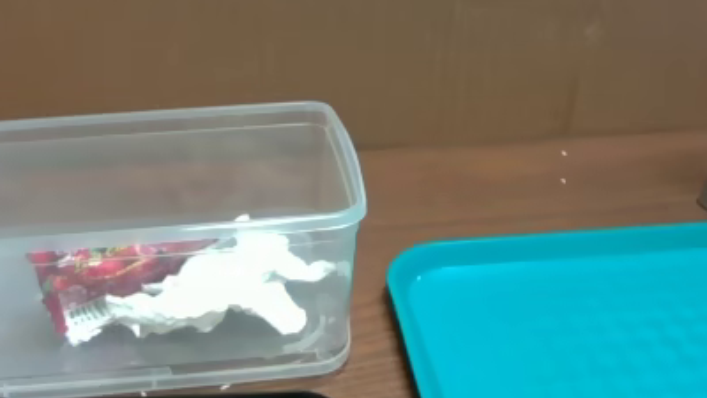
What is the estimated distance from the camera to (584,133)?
671mm

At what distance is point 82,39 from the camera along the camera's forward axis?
1.780ft

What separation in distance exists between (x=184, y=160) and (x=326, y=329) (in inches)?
7.69

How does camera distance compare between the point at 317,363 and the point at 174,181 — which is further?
the point at 174,181

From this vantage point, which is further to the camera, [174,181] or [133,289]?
[174,181]

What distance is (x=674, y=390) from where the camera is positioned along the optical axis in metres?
0.325

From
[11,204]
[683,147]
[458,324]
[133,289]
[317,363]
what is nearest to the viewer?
[133,289]

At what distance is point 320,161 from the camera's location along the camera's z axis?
17.44 inches

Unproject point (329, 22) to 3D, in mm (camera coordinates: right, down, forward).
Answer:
(-25, -173, 573)

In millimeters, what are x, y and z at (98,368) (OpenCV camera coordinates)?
(-146, 97, 311)

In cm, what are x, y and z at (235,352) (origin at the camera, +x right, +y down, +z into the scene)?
(-6.8, 8.9, 32.2)

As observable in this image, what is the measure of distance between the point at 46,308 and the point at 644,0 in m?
0.614

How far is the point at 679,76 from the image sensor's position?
65.7cm

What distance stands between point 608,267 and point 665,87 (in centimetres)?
32.6

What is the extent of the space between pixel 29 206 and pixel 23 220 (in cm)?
1.5

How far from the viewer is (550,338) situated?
35.9cm

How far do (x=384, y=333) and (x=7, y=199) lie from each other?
0.313 m

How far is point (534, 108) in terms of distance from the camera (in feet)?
2.125

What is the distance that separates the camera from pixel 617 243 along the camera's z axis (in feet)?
1.466

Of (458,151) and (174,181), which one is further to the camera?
(458,151)

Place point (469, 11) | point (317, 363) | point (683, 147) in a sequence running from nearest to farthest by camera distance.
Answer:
point (317, 363)
point (469, 11)
point (683, 147)

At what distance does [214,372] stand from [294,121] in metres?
0.197

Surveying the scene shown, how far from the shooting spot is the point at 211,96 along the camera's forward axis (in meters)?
0.587
